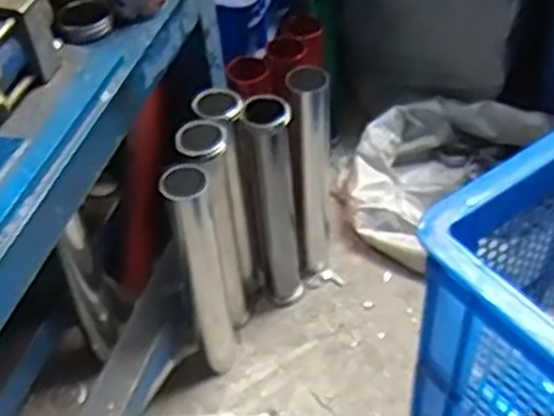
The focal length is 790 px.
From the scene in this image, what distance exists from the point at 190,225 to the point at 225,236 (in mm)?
127

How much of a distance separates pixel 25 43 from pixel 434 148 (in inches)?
30.51

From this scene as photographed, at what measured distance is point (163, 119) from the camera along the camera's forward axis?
41.78 inches

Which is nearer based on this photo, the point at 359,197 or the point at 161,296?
the point at 161,296

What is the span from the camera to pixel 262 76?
100.3 centimetres

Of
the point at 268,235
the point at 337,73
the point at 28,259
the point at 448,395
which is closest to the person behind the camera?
the point at 28,259

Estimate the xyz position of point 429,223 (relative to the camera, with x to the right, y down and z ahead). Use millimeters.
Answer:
(121, 13, 631)

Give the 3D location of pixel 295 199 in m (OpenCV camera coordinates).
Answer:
(0.026, -0.012, 1.090)

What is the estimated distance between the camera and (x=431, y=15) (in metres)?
1.258

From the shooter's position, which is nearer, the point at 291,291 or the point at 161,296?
the point at 161,296

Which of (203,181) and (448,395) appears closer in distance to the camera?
(448,395)

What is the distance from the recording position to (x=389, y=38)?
1312mm

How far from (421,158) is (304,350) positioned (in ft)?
1.267

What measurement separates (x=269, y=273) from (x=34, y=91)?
20.56 inches

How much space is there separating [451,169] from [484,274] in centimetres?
72.4

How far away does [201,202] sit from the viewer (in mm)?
896

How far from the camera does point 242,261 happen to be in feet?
3.733

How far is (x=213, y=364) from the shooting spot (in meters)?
1.115

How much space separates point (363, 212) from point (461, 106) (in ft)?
0.788

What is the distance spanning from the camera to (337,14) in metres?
1.326

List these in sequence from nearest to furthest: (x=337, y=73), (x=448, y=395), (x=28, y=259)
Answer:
(x=28, y=259)
(x=448, y=395)
(x=337, y=73)

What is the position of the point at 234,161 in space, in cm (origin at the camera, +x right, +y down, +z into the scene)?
(-5.3, -5.8, 98.6)

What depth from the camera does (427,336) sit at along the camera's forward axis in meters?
0.734
